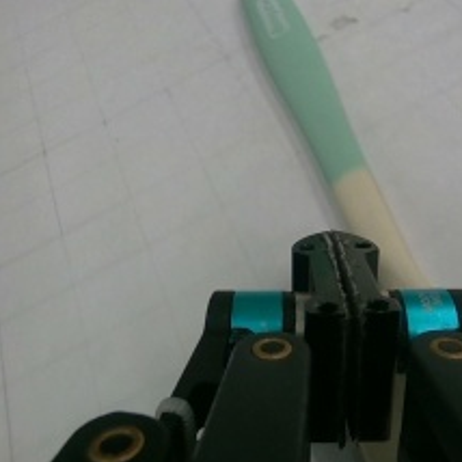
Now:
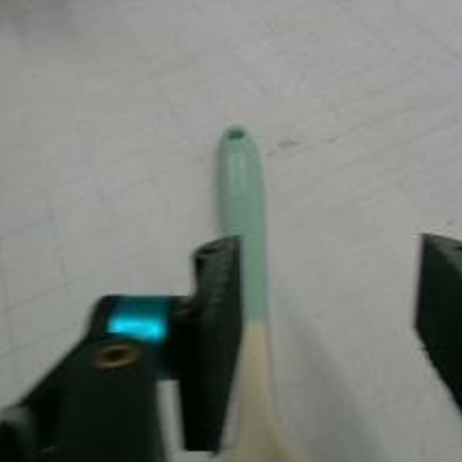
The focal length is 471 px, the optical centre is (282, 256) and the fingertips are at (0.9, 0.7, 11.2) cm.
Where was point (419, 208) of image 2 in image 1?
out of view
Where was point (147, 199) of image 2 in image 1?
[160, 116]
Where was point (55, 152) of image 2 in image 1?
[49, 71]
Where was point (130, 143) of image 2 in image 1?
[137, 49]
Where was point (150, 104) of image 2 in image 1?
out of view
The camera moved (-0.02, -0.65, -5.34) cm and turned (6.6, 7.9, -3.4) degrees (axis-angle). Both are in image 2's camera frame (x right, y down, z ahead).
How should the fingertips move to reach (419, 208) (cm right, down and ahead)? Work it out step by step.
Match in image 1: out of view, so can't triangulate
Depth by eye ≈ 18.9 cm
Right of the camera = (x - centre x) × depth / focal length = (419 - 282) × 18.9 / 471 = 5.5 cm
Down from the camera = (y - centre y) × depth / focal length = (208 - 256) × 18.9 / 471 = -1.9 cm
From the fingertips = (right, down, depth) - fingertips = (5.5, -1.9, 18.9) - (0.9, 0.7, 11.2) = (4.6, -2.6, 7.7) cm
Between the fingers? no
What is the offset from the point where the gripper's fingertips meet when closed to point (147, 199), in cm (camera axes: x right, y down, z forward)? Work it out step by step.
Match in image 1: (160, 116)
Lens distortion: small
Corrected for the turn = (160, 116) rotated by (-6.6, -7.9, 3.4) degrees = (100, 160)
Parallax in x = 100 - 147 = -47 px
Pixels from centre = 100 - 282 = -182 px
Depth = (focal length × move right - pixels from centre × move ahead) / parallax = (471 × (-0.02) - (-182) × (-5.34)) / (-47) = (-9.42 - 971.88) / (-47) = -981.3 / (-47) = 20.9 cm
Right of the camera = (x - centre x) × depth / focal length = (147 - 282) × 20.9 / 471 = -6.0 cm
Down from the camera = (y - centre y) × depth / focal length = (199 - 256) × 20.9 / 471 = -2.5 cm
From the fingertips = (right, down, depth) - fingertips = (-6.0, -2.5, 20.9) - (0.9, 0.7, 11.2) = (-6.9, -3.2, 9.7) cm
Between the fingers? no
